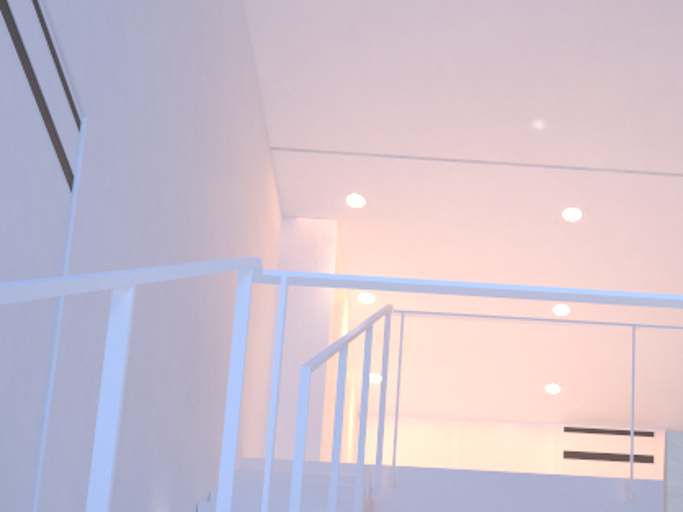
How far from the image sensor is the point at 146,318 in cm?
294

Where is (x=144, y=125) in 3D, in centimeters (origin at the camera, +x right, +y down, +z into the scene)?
(-37, -22, 301)

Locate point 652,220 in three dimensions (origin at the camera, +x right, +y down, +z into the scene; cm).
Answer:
(96, -13, 458)

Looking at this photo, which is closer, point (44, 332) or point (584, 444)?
point (44, 332)

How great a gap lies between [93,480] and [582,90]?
10.7ft

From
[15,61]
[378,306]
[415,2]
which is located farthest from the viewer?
[378,306]

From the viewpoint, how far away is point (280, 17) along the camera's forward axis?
4.18 m

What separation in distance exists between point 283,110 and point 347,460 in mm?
1260

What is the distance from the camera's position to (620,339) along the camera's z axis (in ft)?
16.6

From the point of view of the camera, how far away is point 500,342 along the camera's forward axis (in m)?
5.14

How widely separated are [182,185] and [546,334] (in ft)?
6.81

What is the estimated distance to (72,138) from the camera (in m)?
2.55

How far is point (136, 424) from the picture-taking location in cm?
281

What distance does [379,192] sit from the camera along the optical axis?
4.63 metres

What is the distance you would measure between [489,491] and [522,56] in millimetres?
1142

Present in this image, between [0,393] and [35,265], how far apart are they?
10.4 inches

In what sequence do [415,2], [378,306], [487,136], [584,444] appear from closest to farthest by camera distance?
[415,2] < [487,136] < [378,306] < [584,444]

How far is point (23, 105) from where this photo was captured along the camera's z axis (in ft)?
7.58

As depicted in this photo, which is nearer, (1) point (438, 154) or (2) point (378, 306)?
(1) point (438, 154)

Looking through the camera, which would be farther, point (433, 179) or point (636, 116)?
point (433, 179)

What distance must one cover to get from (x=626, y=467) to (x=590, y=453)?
15 cm

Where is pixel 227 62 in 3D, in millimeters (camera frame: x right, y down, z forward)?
(-264, -422, 3909)

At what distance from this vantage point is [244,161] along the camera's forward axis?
4.10 metres
